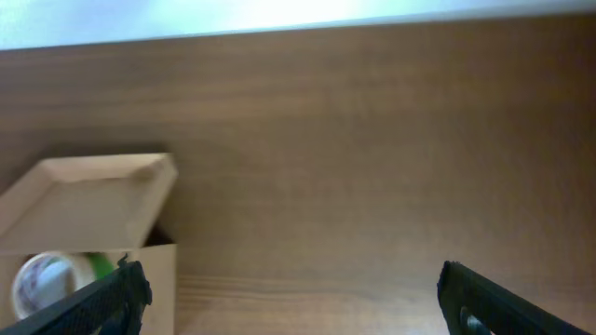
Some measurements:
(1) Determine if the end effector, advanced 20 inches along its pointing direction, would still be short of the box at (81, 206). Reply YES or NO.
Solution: NO
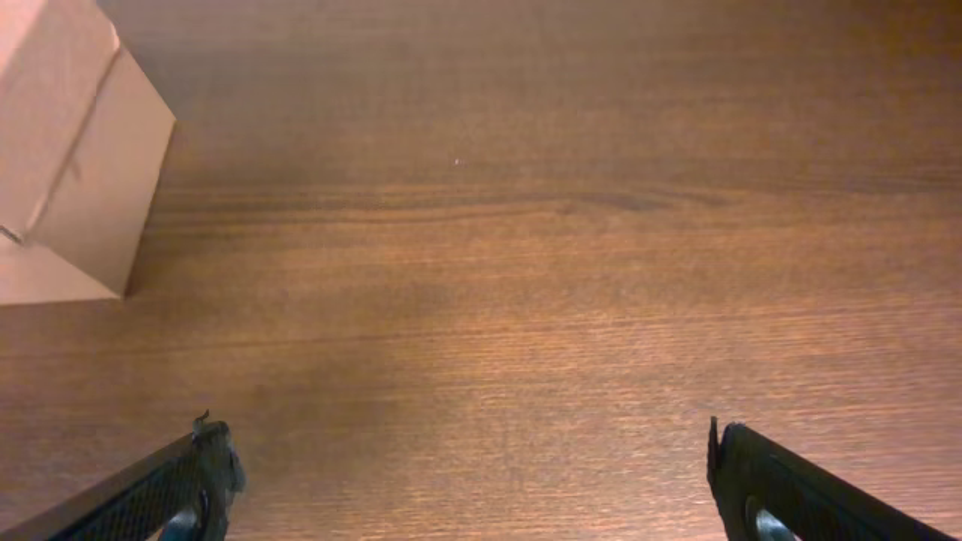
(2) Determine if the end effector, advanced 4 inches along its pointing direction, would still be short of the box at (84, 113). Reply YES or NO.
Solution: YES
